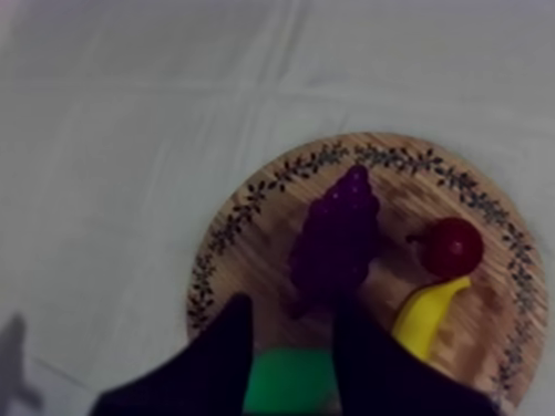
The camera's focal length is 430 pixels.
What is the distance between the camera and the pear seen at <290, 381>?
Looks like 284 millimetres.

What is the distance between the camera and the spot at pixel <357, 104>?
Looks like 384 millimetres.

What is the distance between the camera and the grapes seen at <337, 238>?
Looks like 312 millimetres.

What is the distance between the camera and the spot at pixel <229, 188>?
Looks like 395 millimetres.

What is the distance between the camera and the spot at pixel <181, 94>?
Looks like 436 millimetres.

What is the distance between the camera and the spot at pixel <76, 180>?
Looks like 445 millimetres.

